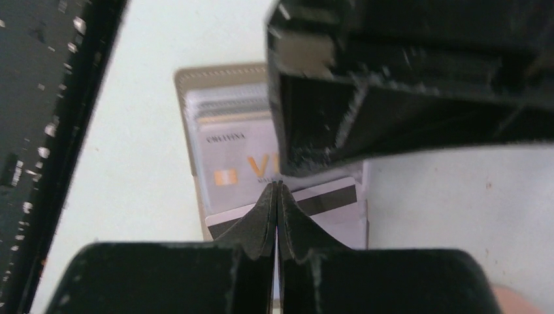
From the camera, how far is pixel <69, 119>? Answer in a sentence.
From where the picture was taken, pixel <69, 119> is about 5.6 in away.

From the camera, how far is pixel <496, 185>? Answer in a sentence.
From where the picture was taken, pixel <496, 185> is about 7.8 in away.

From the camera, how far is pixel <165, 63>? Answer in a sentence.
From where the picture was taken, pixel <165, 63> is about 5.6 in away.

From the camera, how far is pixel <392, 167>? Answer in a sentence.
From where the picture was taken, pixel <392, 167> is about 7.1 in away.

